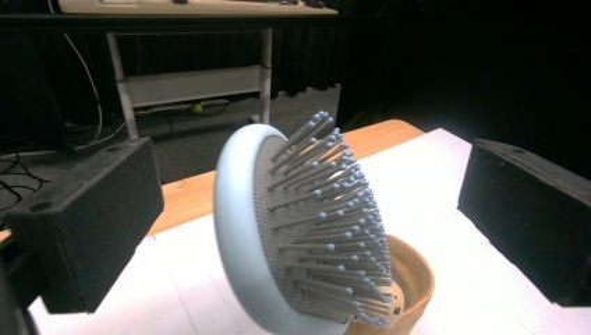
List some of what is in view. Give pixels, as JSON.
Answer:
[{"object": "brush", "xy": [307, 231]}]

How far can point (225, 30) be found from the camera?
0.982 meters

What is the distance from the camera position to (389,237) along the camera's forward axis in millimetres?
237

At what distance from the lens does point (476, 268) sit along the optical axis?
0.319 m

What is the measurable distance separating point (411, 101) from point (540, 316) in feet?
4.230

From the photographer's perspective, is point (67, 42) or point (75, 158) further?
point (75, 158)

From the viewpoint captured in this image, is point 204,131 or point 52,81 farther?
point 204,131

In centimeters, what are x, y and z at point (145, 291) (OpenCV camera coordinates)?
(-13.1, 10.7, 26.2)

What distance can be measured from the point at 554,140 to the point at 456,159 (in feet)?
2.538

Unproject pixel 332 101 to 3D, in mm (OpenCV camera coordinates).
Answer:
(293, -540, 2450)

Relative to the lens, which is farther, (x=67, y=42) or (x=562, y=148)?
(x=67, y=42)

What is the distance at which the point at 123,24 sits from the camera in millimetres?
812

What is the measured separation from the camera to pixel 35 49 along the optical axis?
1091 mm

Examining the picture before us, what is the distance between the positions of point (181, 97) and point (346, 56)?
34.10 inches

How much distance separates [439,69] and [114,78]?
1.431 m

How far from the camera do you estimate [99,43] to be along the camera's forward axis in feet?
4.174

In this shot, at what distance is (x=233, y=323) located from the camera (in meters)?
0.248

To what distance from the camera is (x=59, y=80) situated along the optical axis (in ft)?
4.278
